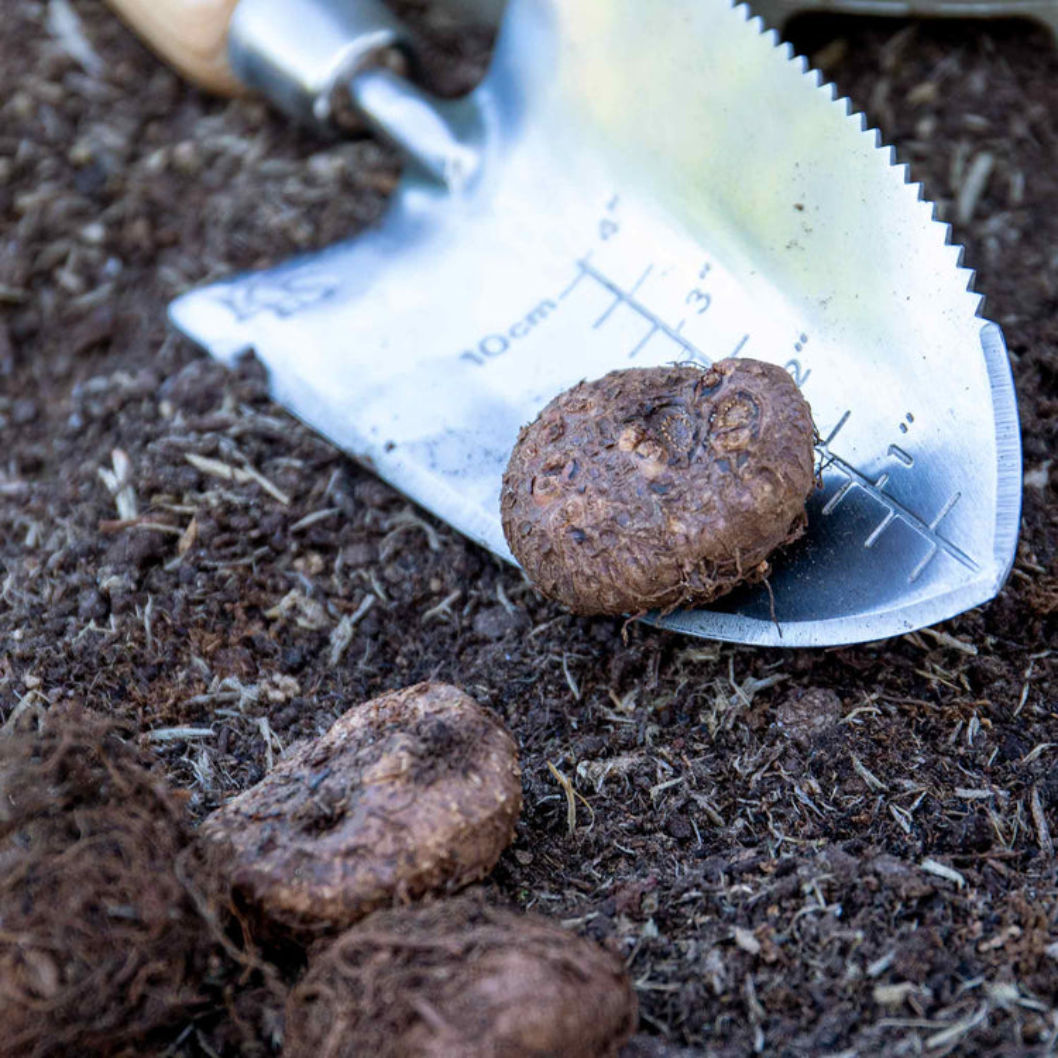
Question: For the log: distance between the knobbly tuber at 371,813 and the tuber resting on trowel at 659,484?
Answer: The distance is about 71 millimeters.

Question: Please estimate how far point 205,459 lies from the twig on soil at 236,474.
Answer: Looks like 8 millimeters.

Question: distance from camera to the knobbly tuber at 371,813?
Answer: Its depth is about 272 millimeters.

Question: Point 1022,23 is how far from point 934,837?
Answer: I get 221 millimeters.

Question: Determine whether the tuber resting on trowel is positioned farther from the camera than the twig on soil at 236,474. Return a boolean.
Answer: False

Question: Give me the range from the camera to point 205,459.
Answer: I'd say 362 millimeters.

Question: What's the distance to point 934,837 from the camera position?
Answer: About 291 millimeters.

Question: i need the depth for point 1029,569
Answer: That's 325 millimeters.

